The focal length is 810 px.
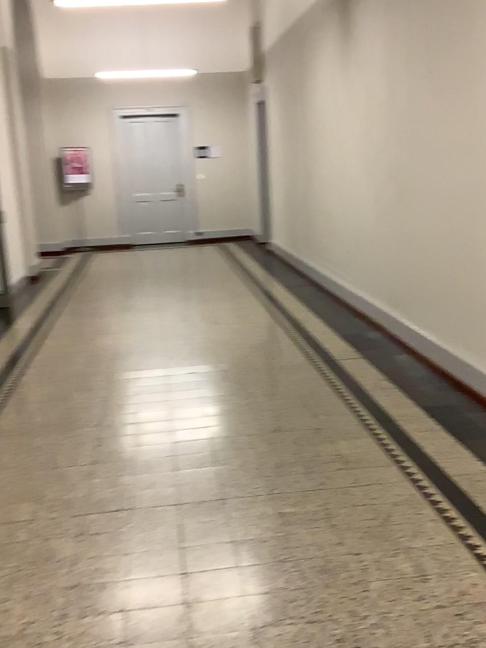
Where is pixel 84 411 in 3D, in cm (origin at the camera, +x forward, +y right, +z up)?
(478, -93, -51)

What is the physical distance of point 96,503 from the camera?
3508mm

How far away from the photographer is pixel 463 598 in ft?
8.57

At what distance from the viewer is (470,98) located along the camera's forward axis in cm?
429

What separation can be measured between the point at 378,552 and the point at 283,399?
190cm

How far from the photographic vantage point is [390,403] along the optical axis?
15.1 ft

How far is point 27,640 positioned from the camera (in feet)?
8.26

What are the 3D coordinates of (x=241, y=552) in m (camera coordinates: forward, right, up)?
(3.00, -0.01, -0.84)

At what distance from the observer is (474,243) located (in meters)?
4.37

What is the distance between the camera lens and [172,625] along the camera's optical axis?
2.56 metres

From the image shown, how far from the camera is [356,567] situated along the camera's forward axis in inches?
112

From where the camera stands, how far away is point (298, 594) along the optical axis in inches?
106

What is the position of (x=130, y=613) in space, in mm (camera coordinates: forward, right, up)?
(2635, -362, -938)
